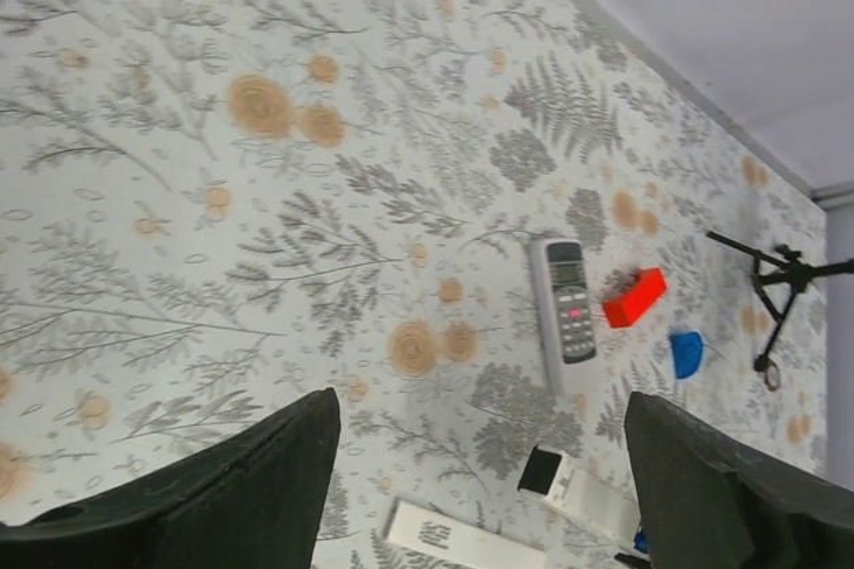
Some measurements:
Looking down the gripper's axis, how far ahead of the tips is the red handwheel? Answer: can't see any red handwheel
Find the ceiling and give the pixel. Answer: not in the image
